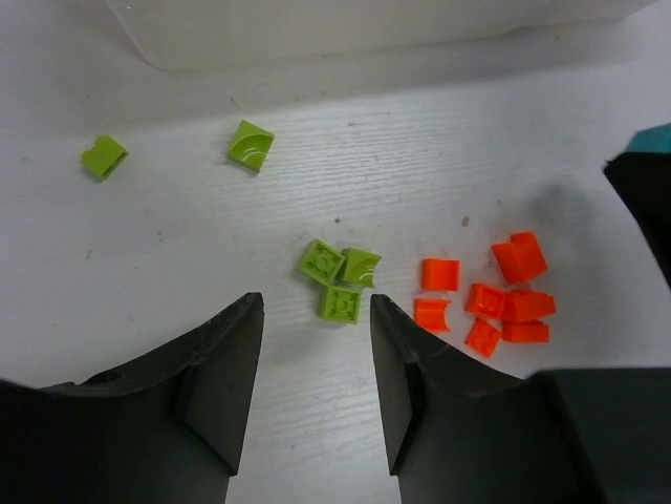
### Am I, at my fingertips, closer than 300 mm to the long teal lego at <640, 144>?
Yes

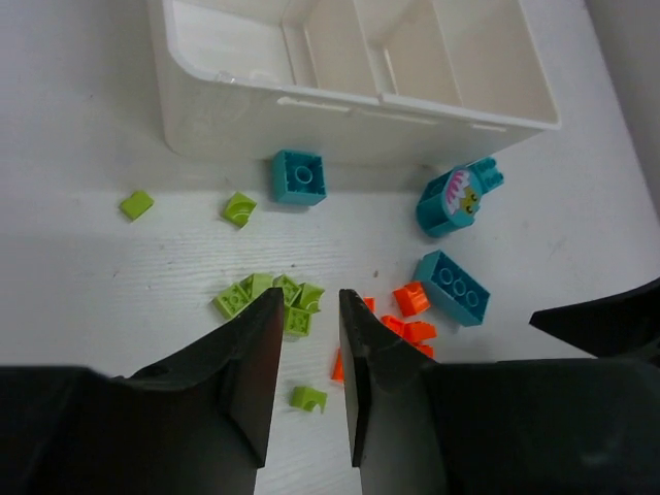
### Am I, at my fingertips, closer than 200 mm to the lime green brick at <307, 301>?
Yes

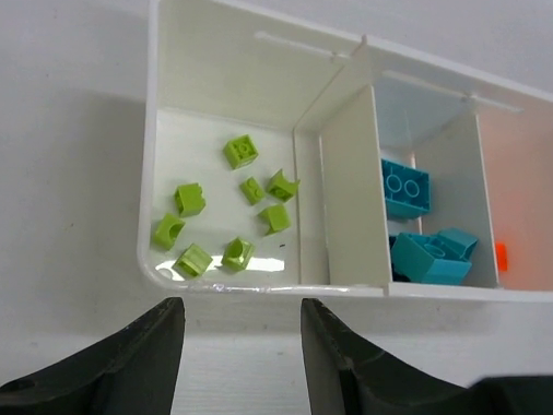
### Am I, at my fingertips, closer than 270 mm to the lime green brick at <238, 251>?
Yes

